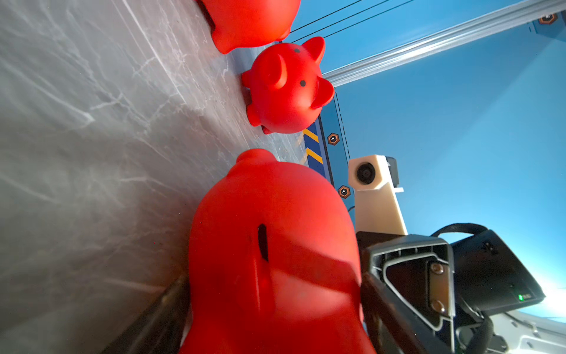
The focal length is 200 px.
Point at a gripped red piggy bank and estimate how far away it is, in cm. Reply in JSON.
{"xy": [289, 89], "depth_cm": 22.3}
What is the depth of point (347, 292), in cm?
7.9
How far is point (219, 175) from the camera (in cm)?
17.5
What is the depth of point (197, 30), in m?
0.184
